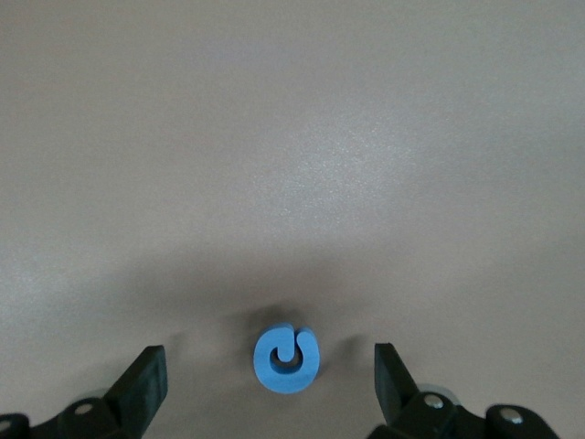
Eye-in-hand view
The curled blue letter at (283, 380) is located 14 millimeters from the end effector's fingertips.
